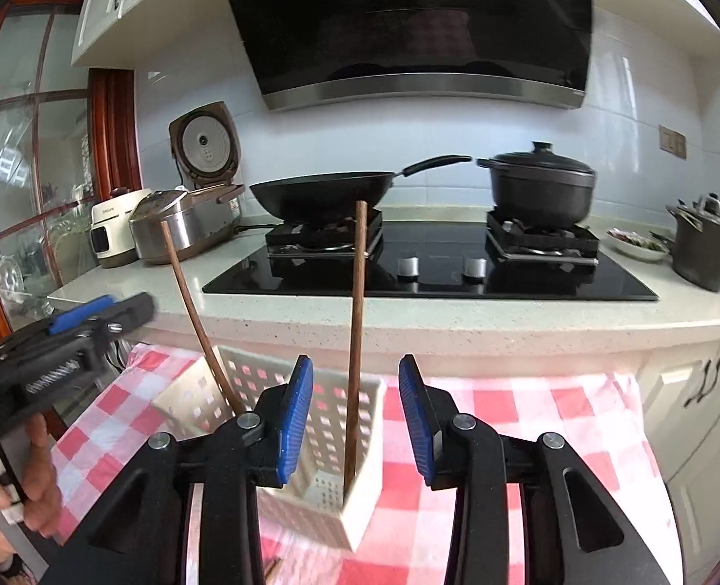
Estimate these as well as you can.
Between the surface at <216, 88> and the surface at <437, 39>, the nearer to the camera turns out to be the surface at <437, 39>.
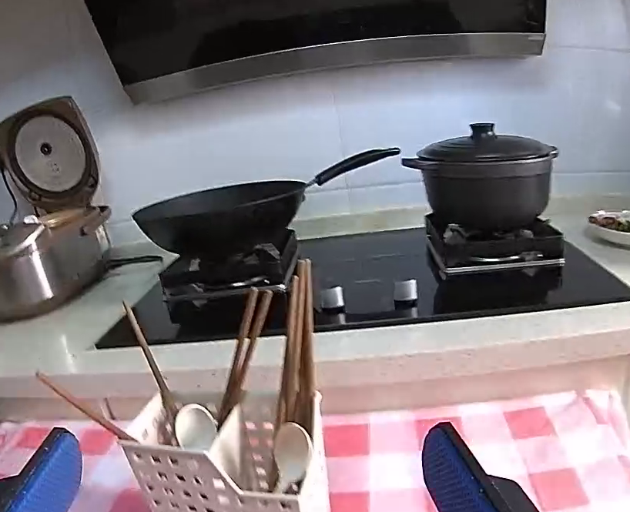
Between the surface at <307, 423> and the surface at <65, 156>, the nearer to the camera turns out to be the surface at <307, 423>.
